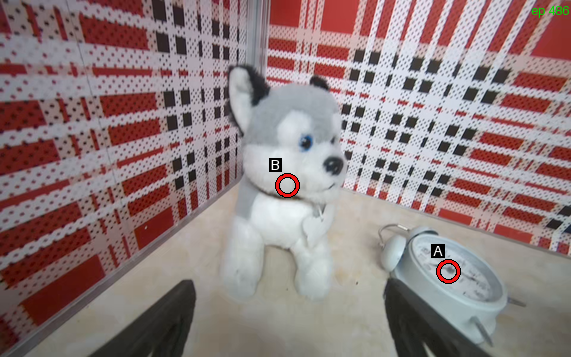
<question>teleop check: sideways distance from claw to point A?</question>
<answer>right: 203mm</answer>
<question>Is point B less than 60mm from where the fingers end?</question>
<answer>nope</answer>
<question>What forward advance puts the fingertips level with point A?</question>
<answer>approximately 114mm</answer>
